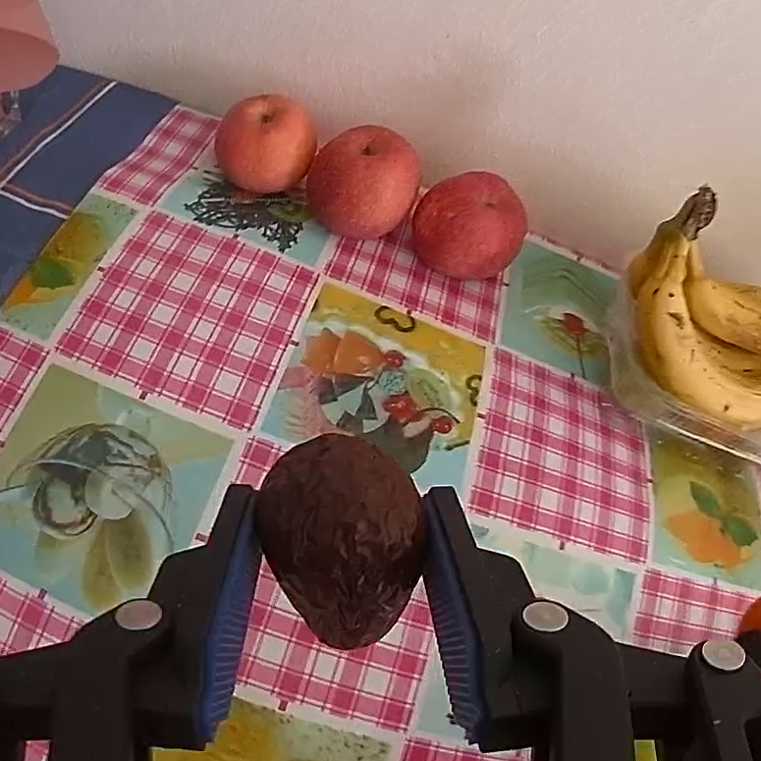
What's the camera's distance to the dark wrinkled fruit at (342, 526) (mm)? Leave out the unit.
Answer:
102
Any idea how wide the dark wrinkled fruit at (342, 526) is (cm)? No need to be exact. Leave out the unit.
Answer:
3
